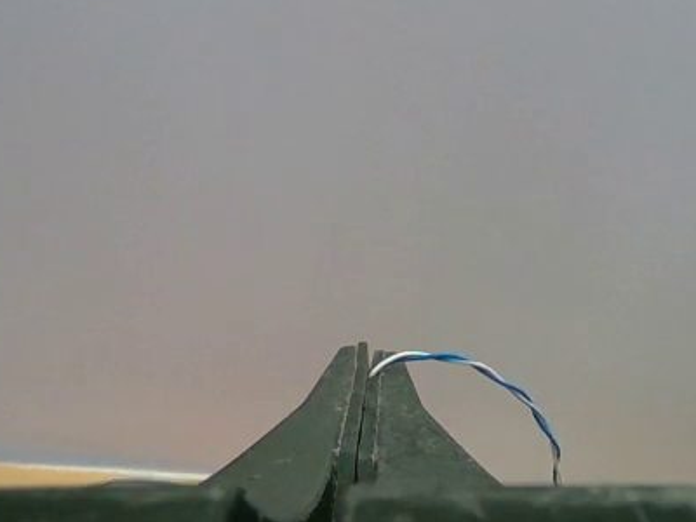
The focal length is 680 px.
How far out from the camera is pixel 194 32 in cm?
59.6

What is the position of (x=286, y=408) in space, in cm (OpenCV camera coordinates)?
(-6.8, 16.5, 76.4)

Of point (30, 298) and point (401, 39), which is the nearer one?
point (401, 39)

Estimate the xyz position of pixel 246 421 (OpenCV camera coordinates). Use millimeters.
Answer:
(-113, 180, 764)

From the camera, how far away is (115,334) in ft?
2.298

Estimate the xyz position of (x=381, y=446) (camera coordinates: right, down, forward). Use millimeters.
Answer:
(5, 25, 90)

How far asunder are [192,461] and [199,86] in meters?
0.416

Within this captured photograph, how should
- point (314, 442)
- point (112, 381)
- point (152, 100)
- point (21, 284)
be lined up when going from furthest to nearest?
point (112, 381)
point (21, 284)
point (152, 100)
point (314, 442)

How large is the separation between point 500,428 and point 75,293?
0.504 meters

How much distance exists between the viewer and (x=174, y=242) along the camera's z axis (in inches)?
26.37

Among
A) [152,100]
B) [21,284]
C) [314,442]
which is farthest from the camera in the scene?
[21,284]

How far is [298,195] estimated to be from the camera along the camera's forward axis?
0.667 m

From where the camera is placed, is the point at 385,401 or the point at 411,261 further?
the point at 411,261

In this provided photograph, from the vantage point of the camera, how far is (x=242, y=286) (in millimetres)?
698

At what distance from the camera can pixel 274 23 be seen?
1.970 ft

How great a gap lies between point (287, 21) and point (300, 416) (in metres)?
0.553

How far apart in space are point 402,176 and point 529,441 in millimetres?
389

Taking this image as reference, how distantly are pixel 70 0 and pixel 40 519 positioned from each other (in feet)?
2.035

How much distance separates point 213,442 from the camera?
76.9cm

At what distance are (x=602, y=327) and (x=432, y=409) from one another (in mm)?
223

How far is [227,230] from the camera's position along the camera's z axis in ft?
2.204

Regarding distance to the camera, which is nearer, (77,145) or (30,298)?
(77,145)

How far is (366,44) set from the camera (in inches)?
24.32
